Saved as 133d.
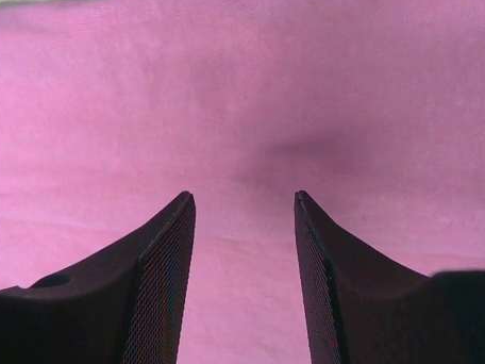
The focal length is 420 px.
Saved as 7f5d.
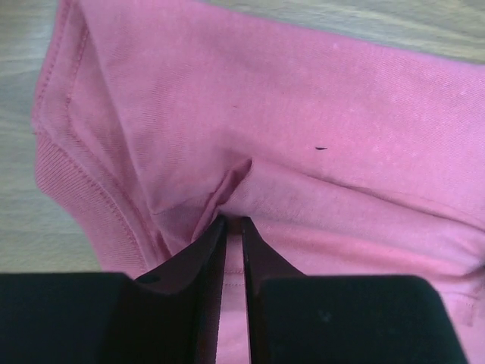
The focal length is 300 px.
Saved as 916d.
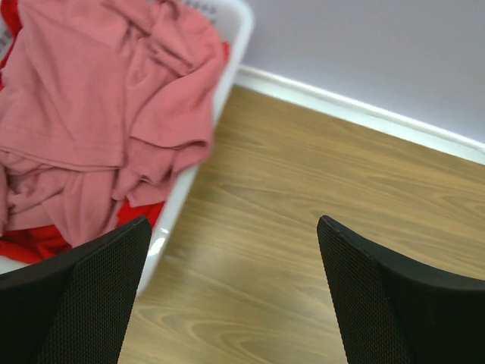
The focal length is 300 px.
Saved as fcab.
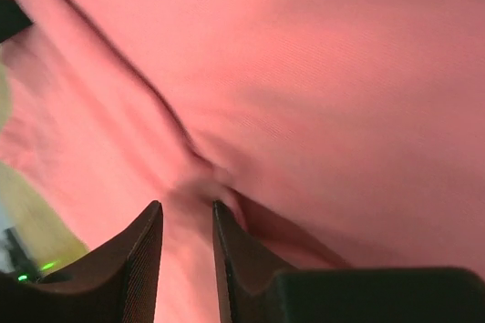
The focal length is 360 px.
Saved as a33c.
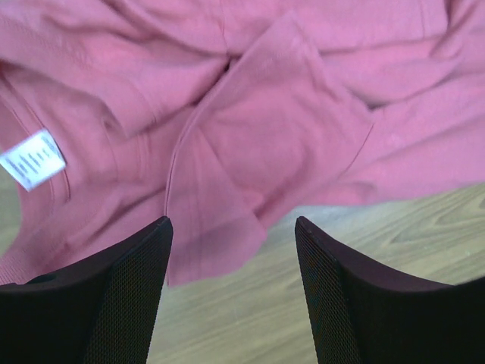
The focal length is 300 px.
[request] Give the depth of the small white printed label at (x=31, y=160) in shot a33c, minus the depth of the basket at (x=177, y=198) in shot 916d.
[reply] -0.069 m
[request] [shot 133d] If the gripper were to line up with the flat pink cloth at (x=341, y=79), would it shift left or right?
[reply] right
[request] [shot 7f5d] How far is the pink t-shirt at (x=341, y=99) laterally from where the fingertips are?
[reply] right by 0.053 m
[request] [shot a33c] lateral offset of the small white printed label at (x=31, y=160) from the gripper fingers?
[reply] left by 0.137 m
